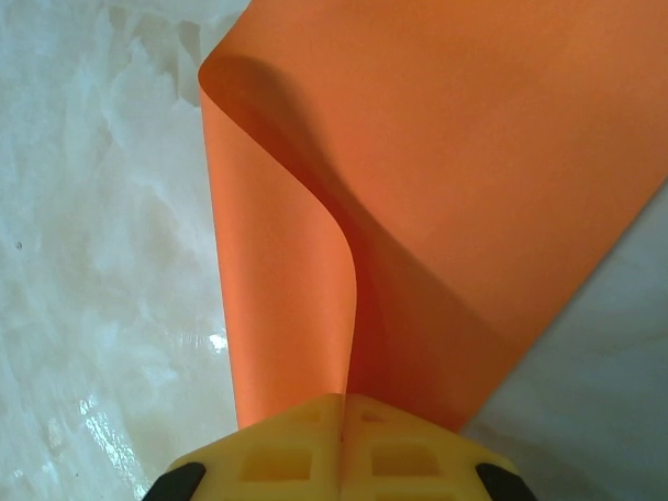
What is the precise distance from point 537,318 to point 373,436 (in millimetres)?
35

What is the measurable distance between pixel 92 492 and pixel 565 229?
174 millimetres

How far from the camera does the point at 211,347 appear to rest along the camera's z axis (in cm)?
11.8

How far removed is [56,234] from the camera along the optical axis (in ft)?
0.523

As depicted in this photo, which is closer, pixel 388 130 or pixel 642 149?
pixel 642 149

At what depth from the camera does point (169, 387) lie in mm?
128

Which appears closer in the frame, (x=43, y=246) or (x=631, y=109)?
(x=631, y=109)

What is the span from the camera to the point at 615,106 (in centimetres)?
6.6

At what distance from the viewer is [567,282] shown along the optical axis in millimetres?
71

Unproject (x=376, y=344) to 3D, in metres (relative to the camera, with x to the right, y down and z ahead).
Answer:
(0.009, 0.019, 0.090)

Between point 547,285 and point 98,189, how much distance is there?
0.138 m

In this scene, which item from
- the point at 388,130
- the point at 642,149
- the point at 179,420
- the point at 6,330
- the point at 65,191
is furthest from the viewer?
the point at 6,330

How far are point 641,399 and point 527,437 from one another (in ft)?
0.064

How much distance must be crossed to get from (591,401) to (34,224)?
190 millimetres

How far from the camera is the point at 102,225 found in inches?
5.65

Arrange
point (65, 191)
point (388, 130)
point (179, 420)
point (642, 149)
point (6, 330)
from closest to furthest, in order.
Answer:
point (642, 149), point (388, 130), point (179, 420), point (65, 191), point (6, 330)

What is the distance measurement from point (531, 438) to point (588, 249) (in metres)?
0.035

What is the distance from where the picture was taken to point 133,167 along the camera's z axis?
13.4 cm

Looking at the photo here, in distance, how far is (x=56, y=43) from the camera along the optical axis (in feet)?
0.509

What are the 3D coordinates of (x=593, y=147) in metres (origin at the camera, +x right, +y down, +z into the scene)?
(0.042, -0.017, 0.068)

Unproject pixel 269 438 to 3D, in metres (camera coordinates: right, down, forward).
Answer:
(-0.011, 0.031, 0.071)

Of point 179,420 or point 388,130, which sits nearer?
point 388,130

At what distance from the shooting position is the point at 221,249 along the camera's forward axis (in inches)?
4.40
